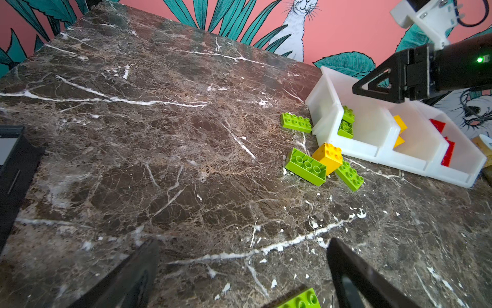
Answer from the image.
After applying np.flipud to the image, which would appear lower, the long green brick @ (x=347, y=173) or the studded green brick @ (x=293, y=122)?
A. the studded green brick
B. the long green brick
A
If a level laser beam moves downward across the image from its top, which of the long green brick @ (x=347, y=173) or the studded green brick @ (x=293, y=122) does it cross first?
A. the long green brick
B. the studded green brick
B
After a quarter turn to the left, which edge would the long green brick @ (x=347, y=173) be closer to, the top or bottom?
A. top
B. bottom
A
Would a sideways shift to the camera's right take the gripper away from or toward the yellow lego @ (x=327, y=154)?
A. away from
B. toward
B
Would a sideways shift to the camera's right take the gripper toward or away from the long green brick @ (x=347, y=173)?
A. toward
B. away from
A
